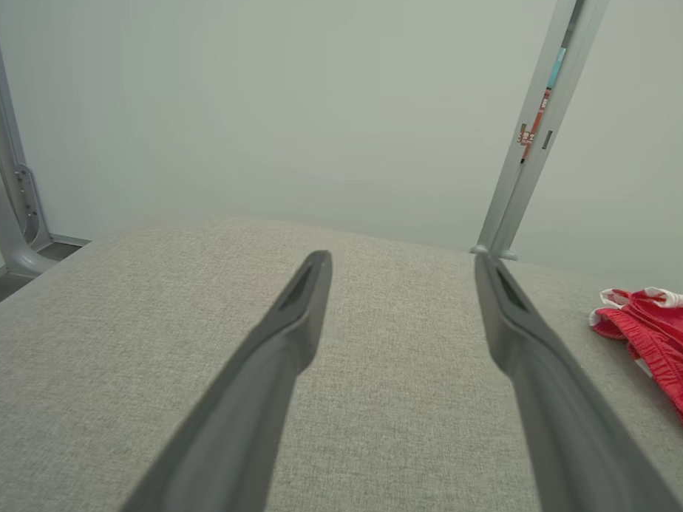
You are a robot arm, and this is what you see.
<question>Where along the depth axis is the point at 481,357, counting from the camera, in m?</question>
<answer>0.280 meters</answer>
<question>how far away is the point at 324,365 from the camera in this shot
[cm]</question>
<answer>26.6 centimeters</answer>
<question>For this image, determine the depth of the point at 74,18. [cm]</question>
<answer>65.9 centimeters</answer>
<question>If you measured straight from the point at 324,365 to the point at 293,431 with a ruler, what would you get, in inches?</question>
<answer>2.1 inches</answer>
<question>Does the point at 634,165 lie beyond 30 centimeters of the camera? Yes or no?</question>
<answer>Yes</answer>
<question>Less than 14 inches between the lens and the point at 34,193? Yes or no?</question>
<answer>No</answer>
